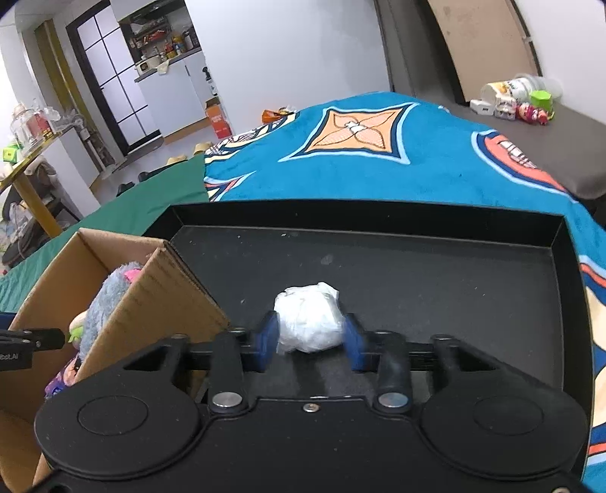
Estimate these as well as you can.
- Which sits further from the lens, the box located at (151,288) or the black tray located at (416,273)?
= black tray
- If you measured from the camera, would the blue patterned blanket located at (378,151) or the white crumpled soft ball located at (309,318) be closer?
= white crumpled soft ball
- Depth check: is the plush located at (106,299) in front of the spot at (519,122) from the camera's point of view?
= yes
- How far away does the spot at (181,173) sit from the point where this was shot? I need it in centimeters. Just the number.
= 48.5
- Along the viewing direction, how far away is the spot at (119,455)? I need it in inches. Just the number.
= 1.3
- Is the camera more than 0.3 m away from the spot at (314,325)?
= no
